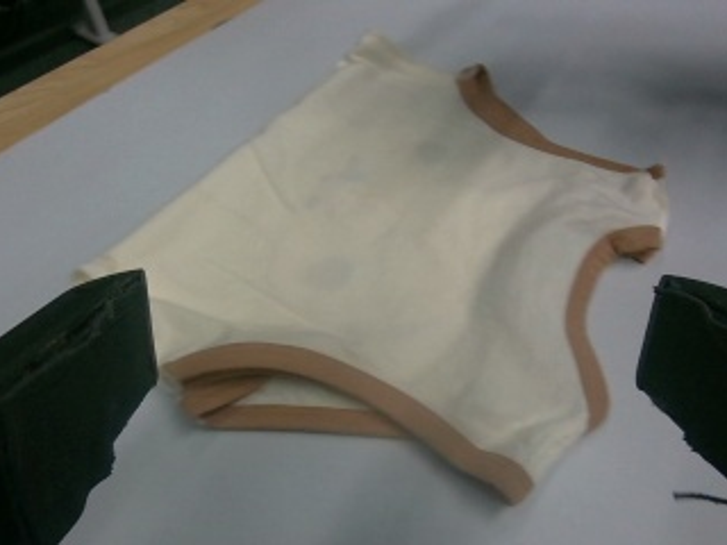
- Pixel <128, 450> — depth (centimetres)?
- About 19.1 centimetres.
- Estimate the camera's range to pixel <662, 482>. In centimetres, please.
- About 18.5 centimetres.
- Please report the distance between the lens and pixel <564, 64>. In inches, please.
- About 14.6 inches.
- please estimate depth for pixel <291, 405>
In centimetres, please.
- About 20.2 centimetres.
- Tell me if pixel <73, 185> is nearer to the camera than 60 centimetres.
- Yes.
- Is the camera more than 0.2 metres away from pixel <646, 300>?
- Yes.
